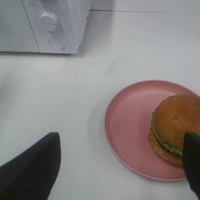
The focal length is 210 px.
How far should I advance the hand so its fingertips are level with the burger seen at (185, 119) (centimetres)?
around 16.2 cm
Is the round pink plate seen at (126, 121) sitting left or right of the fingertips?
right
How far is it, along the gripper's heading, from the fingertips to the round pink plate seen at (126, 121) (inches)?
around 10.2 in
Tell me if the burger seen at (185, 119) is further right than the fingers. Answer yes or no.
yes
